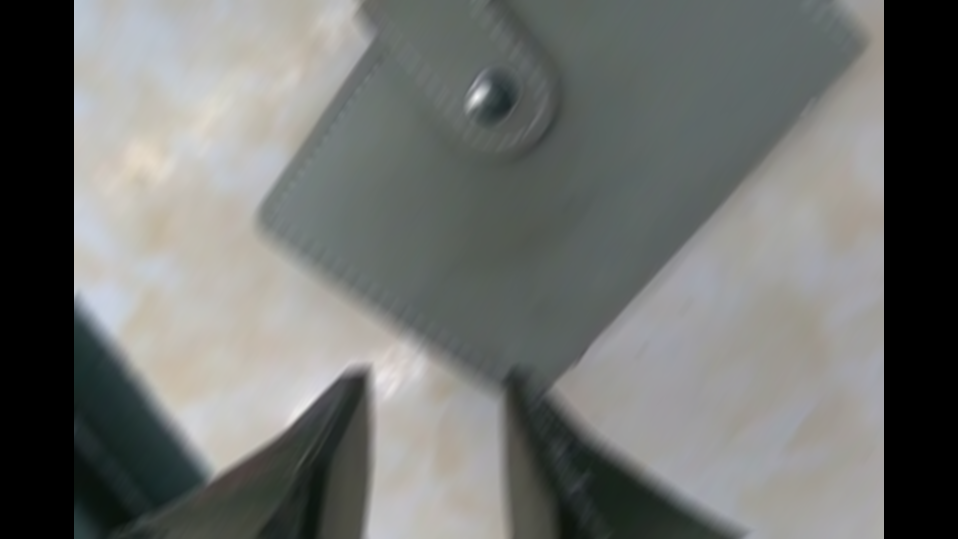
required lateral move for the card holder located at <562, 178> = Right.
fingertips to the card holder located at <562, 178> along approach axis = 3.8 cm.
